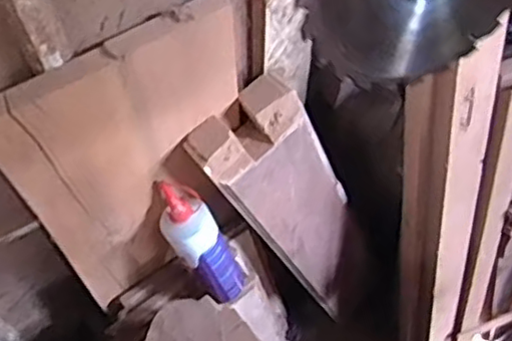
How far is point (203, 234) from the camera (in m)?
0.862
